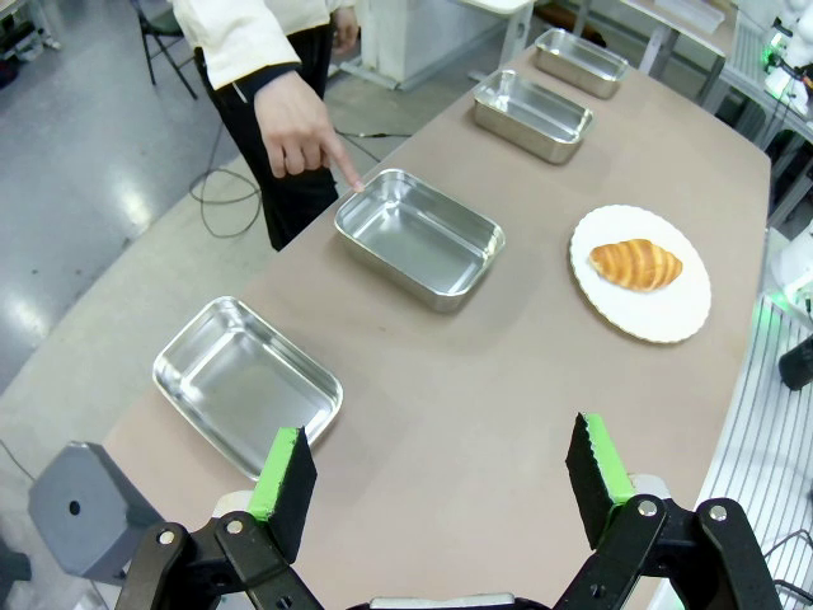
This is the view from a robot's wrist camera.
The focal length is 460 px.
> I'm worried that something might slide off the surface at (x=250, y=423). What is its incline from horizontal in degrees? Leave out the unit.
0
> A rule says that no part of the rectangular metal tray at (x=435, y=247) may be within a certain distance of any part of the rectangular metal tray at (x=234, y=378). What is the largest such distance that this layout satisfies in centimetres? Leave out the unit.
12.6
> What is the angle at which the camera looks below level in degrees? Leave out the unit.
61
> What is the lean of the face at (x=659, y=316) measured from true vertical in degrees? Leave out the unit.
80
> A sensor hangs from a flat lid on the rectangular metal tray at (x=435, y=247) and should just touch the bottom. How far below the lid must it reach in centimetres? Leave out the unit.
4.8
